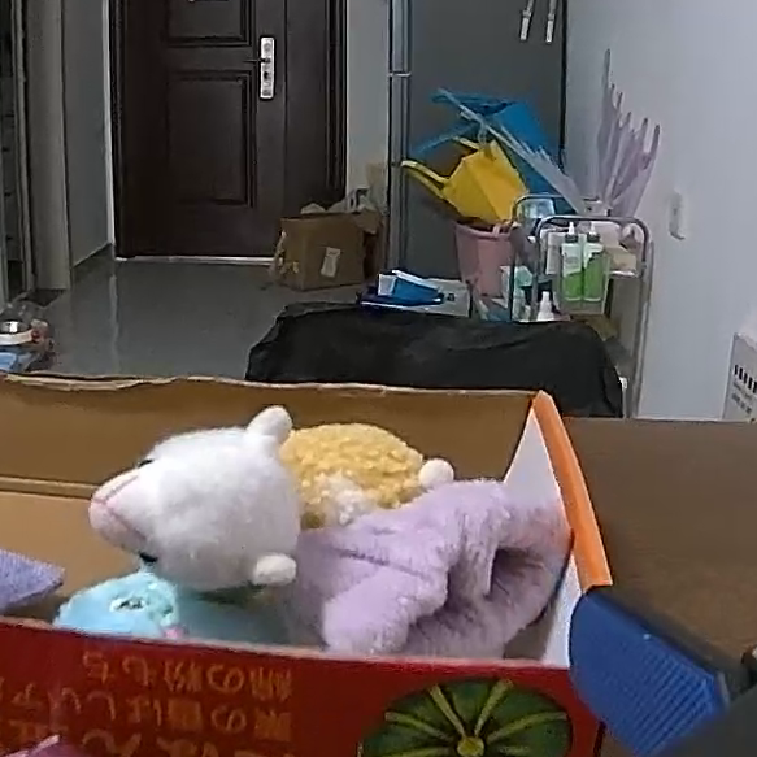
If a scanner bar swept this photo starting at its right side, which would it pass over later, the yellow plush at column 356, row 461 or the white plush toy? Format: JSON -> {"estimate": "the white plush toy"}
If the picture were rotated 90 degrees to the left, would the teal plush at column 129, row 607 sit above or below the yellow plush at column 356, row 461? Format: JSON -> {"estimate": "below"}
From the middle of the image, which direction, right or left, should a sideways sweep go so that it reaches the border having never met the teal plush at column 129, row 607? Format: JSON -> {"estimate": "right"}
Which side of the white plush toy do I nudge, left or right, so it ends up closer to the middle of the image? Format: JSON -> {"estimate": "left"}
